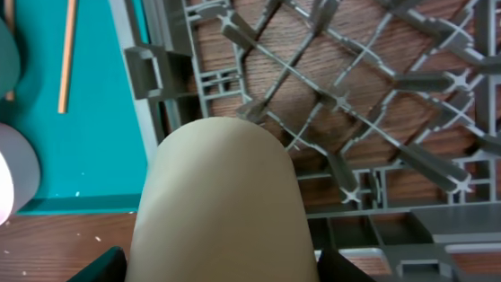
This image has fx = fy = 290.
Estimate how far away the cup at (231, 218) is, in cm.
9.2
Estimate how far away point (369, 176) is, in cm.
22.9
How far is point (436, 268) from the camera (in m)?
0.172
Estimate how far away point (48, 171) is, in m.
0.326
